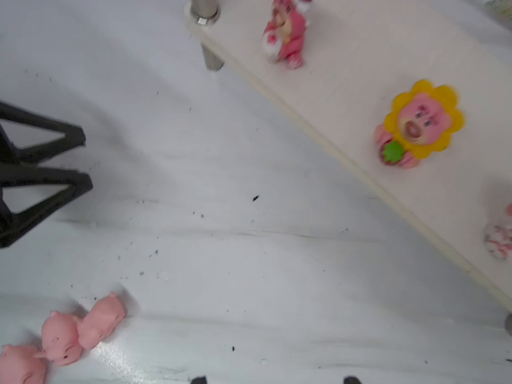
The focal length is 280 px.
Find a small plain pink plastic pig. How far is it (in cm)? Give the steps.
Position in the image: (63, 349)
Endpoints: (42, 334), (78, 343)
Span in pixels = √((78 − 42)² + (343 − 334)²) = 37 px
Physical span ≈ 3.3 cm
Depth = focal length × physical span ÷ span in pixels = 280 × 3.3 ÷ 37 = 25.0 cm
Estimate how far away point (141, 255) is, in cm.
30.3
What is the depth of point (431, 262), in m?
0.32
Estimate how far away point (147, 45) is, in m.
0.35
